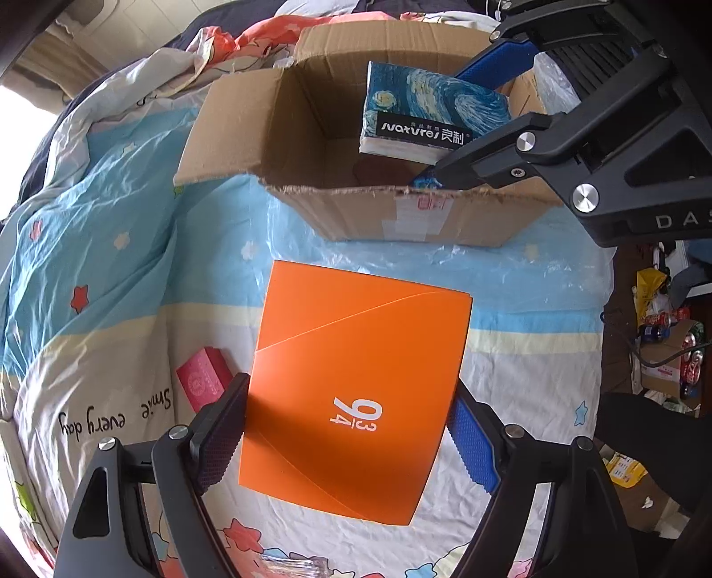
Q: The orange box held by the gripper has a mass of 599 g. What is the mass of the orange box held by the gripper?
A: The orange box has a mass of 599 g.
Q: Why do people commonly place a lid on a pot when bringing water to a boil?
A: A lid traps heat and steam, so the water boils sooner.
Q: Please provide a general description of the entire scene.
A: A gripper holds an orange box above a bed covered with a blue, white and yellow sheet decorated with stars. Behind it, an open cardboard carton contains a box with a swirling blue painted design, and a second black gripper reaches in from the upper right. Assorted clutter lies on the floor to the right.
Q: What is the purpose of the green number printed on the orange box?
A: The number is white, not green; its purpose is unclear.
Q: Give me the range from the camera to the open cardboard carton at 401,218.
A: around 8.7 inches
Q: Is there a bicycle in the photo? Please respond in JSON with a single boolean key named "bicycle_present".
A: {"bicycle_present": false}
